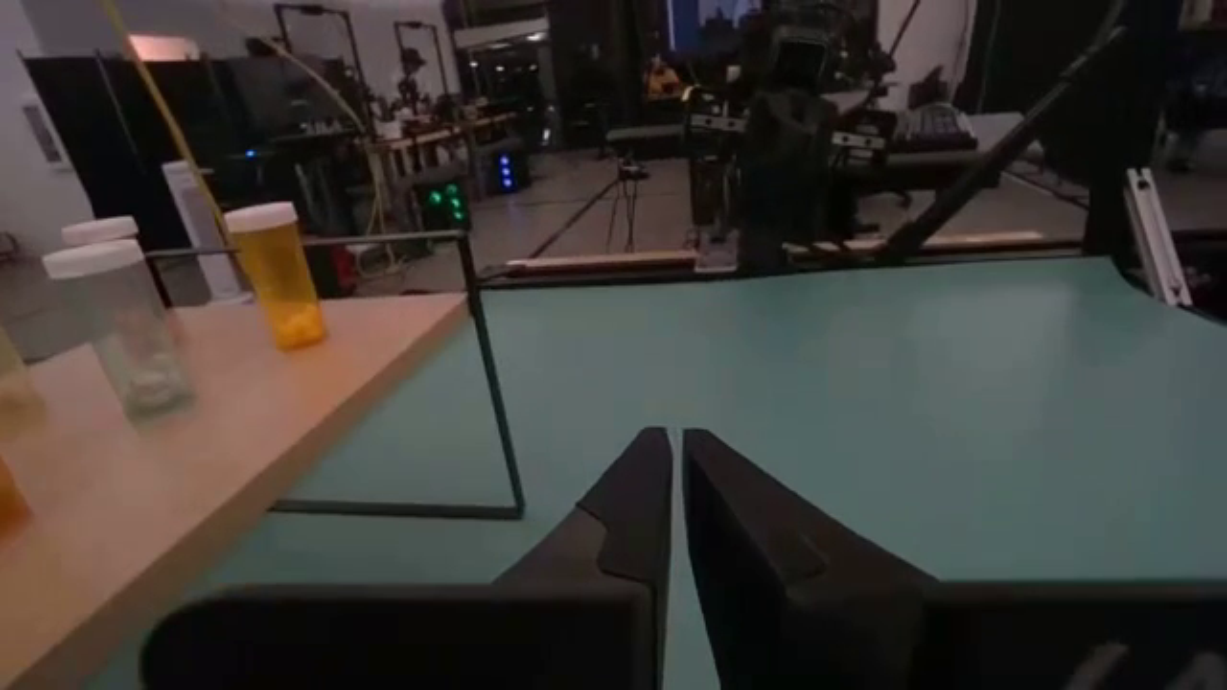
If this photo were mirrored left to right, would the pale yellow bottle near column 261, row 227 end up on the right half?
yes
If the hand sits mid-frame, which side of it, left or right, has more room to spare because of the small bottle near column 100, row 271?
right
